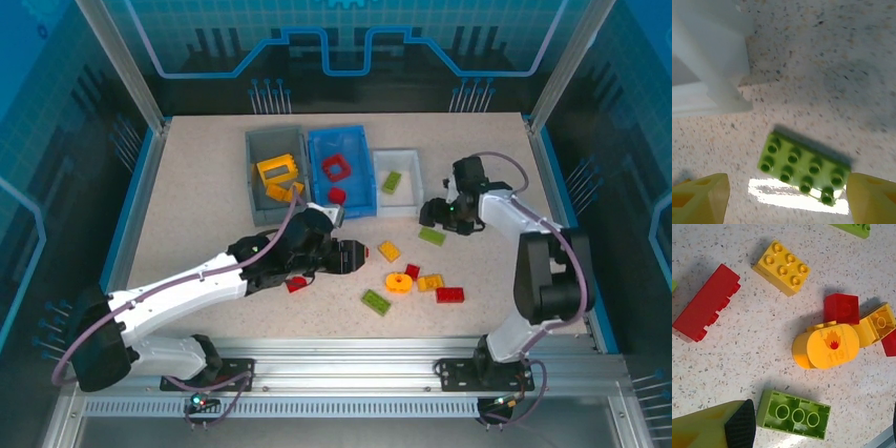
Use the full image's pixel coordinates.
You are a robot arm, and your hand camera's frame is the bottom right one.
Question: Would the long red brick near 706,302 make it through a 0.4 in-wide passage? Return a boolean.
Answer: false

Question: Where along the depth axis is the small yellow brick near 879,322, counting from the camera, in inches? Leave out the unit.
Answer: 13.1

Question: The yellow six-stud brick near 781,267 width, in inches? Leave out the unit.
Answer: 1.8

Question: Ignore everything else; how wide is the light green brick near 794,414, in inches? Leave out the unit.
Answer: 1.2

Question: Could a parallel gripper set to 1 in close around the small red brick near 840,307? Return a boolean.
Answer: false

Question: From the image, estimate how long the long red brick near 706,302 really is. [inches] Leave out the unit.
Answer: 2.5

Question: What is the true length of the light green brick near 794,414, not its size in pixels, in inches? Leave out the unit.
Answer: 2.6

